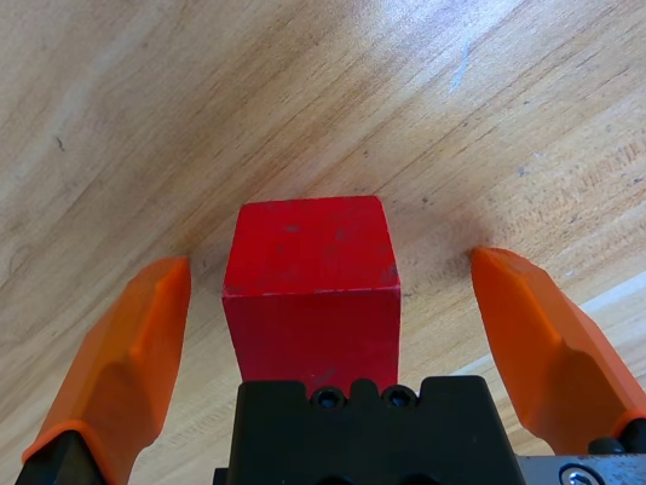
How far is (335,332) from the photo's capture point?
0.107 metres

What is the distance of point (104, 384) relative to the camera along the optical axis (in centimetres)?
8.8

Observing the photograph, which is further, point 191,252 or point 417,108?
point 191,252

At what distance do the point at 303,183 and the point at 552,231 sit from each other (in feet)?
0.251

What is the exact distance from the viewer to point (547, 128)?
126 millimetres

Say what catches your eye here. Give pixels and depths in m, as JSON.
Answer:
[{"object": "red cube", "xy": [312, 289], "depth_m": 0.101}]

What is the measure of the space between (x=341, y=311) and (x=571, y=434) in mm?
53

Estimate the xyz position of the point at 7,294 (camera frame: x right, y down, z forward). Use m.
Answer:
(-0.107, 0.018, 0.156)

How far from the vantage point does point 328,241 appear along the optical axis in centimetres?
11.5

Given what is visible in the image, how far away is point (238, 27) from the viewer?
0.358ft

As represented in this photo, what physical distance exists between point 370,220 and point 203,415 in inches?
4.95

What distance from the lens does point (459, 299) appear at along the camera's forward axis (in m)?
0.161

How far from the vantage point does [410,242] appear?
5.77 inches

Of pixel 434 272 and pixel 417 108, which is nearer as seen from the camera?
pixel 417 108

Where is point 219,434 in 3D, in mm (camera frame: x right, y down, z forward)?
(-45, 84, 206)

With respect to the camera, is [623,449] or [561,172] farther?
[561,172]

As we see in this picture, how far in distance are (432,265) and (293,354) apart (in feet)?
0.201

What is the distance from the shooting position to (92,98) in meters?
0.118
